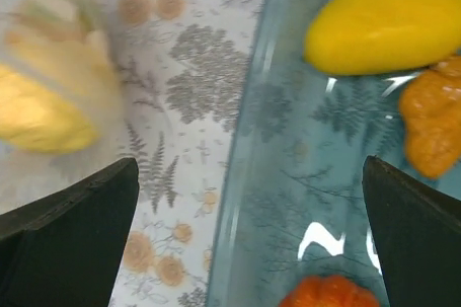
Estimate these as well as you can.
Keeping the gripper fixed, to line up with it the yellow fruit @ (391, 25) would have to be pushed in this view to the left.
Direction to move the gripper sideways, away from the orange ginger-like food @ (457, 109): left.
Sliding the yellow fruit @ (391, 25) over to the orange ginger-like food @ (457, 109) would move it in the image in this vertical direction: down.
